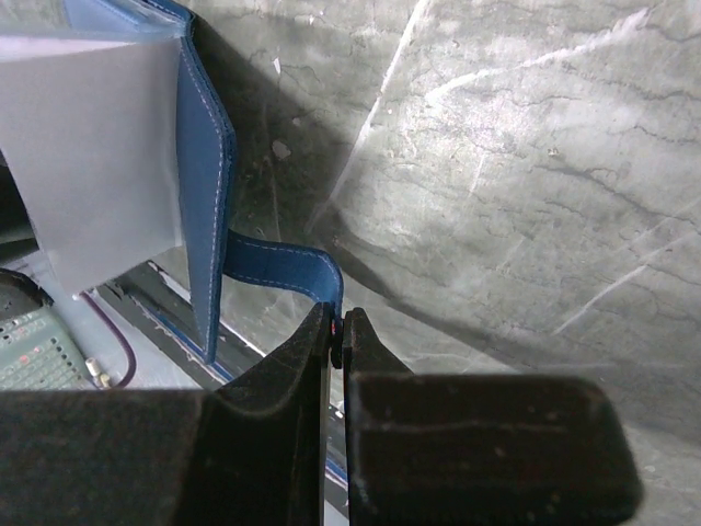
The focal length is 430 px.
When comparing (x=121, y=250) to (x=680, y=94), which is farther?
(x=121, y=250)

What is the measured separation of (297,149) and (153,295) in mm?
239

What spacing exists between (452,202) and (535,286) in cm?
3.1

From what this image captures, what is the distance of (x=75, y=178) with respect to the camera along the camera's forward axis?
135 mm

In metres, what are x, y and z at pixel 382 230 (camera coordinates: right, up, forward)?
(0.008, 0.010, 0.140)

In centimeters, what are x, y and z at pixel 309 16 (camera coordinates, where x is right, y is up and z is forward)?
(-1.4, 6.7, 11.8)

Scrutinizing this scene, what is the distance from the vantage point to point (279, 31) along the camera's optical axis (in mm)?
127

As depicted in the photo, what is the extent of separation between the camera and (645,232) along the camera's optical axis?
0.090 m

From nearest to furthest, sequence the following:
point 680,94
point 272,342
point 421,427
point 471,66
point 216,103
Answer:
point 421,427
point 680,94
point 471,66
point 216,103
point 272,342

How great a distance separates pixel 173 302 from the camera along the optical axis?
310mm

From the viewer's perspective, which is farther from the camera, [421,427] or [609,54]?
[609,54]

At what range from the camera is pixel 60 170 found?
13.1 cm

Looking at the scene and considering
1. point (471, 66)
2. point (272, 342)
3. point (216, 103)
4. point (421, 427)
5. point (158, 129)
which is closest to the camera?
point (421, 427)

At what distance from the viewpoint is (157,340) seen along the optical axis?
371mm

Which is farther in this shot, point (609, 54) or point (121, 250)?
point (121, 250)

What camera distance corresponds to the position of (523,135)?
9.7 cm

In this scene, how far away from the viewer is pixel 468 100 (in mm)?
101

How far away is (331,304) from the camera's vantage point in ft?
0.493

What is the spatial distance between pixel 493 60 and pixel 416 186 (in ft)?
0.129

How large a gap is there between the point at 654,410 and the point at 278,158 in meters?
0.137

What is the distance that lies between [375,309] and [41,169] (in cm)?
11.6

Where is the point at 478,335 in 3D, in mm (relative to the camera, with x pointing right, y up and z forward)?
(38, -24, 136)

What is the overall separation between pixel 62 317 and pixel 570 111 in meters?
0.828
